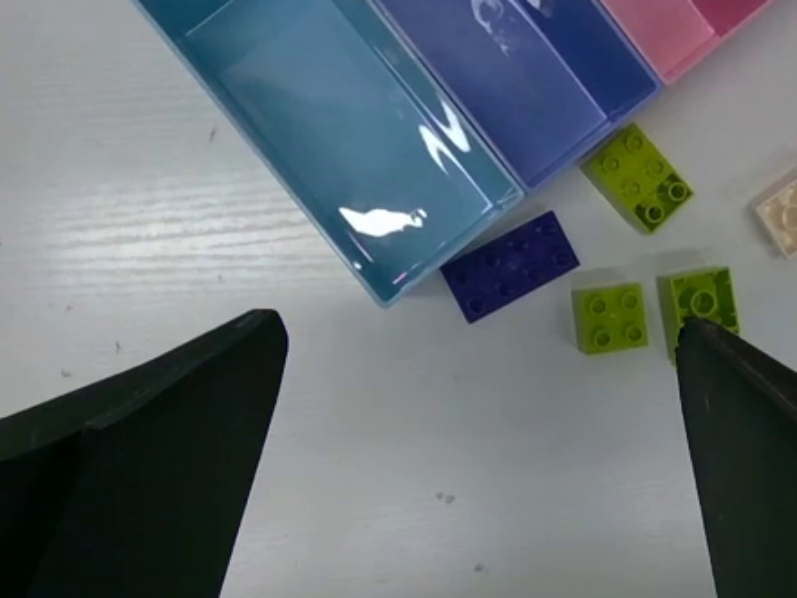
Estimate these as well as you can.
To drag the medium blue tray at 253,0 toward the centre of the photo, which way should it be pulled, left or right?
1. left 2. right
2.
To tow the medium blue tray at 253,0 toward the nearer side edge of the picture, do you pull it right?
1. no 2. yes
1.
